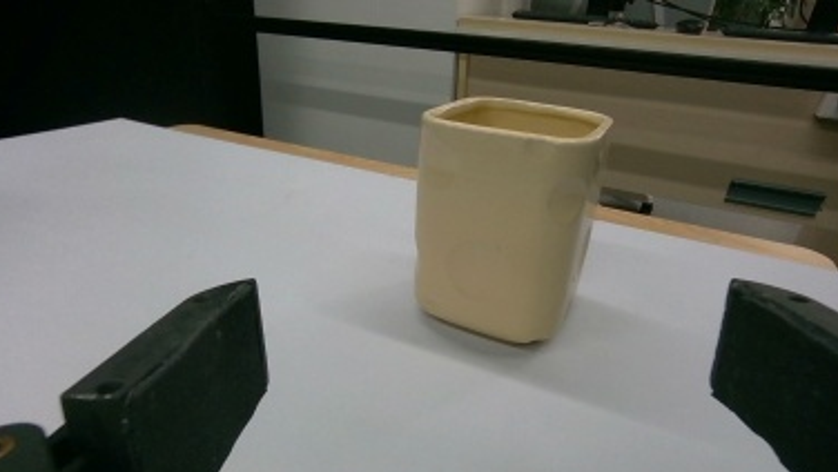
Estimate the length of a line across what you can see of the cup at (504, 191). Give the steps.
Physical size ≈ 13.1 cm
Opposite edges: (479, 333), (521, 101)
Apparent size = √((521 - 479)² + (333 - 101)²) = 236 px
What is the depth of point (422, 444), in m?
0.194
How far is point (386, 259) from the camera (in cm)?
33.1
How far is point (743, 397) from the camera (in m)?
0.084
